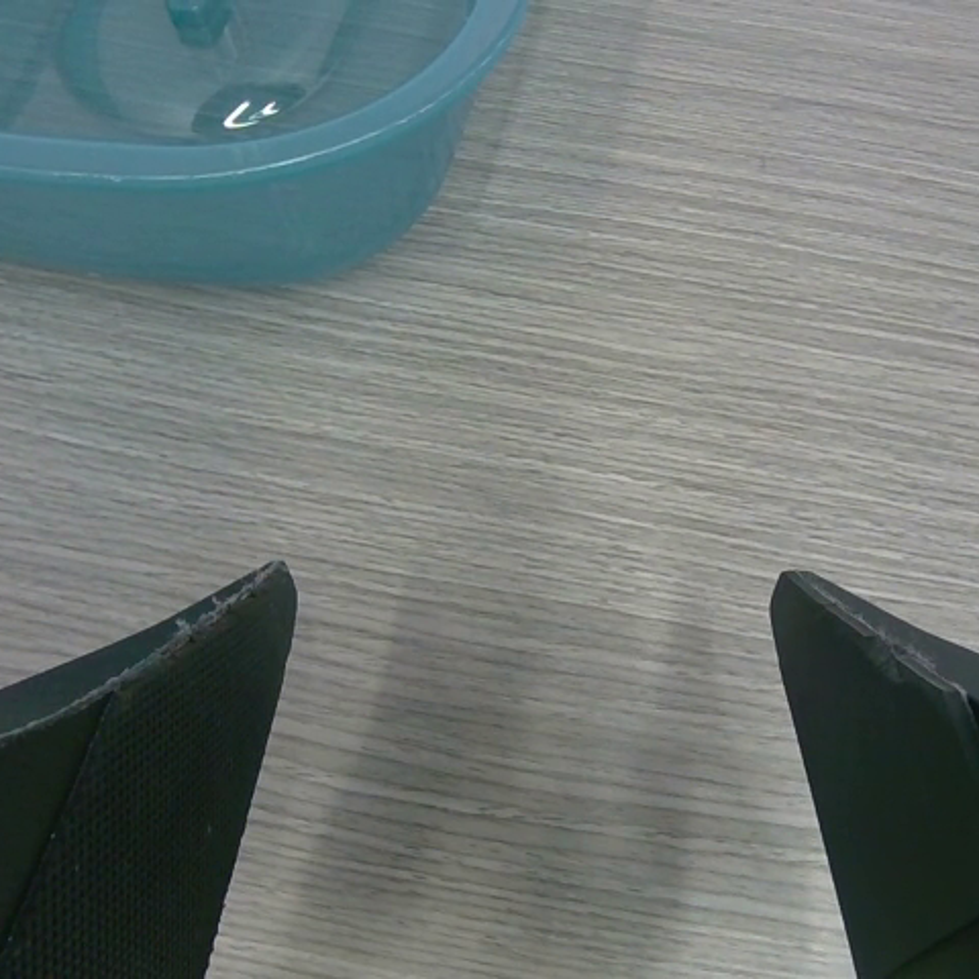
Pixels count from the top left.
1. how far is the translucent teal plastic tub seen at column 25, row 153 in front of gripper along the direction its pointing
roughly 7.1 centimetres
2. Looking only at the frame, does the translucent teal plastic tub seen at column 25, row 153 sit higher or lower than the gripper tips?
higher
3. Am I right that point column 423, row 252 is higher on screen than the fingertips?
yes
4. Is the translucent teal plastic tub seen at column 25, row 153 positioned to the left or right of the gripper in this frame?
left
